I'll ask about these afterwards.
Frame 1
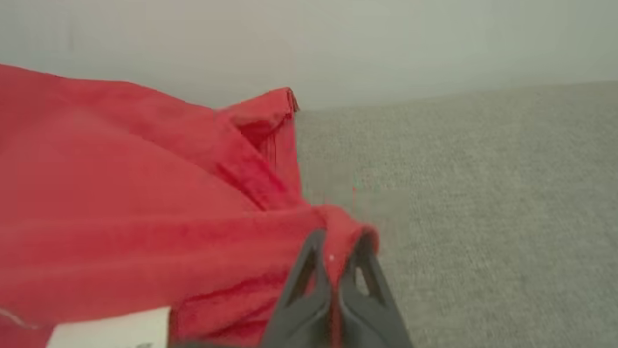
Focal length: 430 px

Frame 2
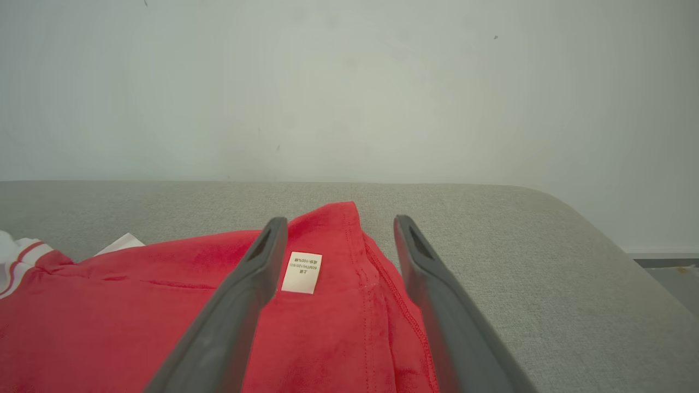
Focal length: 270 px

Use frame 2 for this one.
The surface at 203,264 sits 225 millimeters from the camera.
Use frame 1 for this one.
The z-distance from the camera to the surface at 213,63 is 399 millimeters.
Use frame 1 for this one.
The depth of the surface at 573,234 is 163 millimeters.
